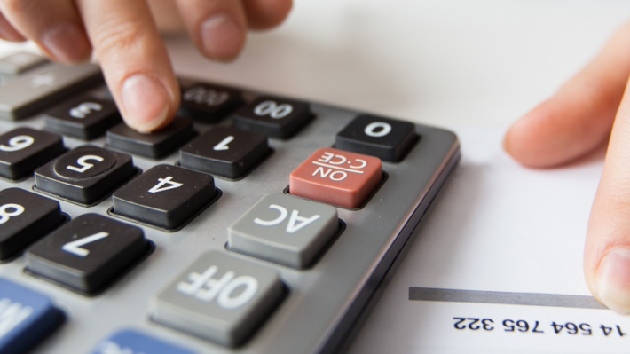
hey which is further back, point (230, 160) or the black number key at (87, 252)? point (230, 160)
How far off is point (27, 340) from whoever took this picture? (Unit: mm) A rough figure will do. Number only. 86
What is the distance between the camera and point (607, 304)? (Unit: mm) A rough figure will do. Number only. 104
